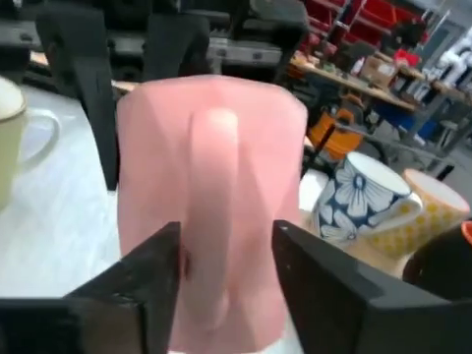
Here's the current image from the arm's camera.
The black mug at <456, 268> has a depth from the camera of 320 mm.
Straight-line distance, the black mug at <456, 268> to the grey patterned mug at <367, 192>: 112 mm.
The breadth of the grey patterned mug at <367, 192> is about 100 mm.
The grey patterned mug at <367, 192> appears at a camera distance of 352 mm.
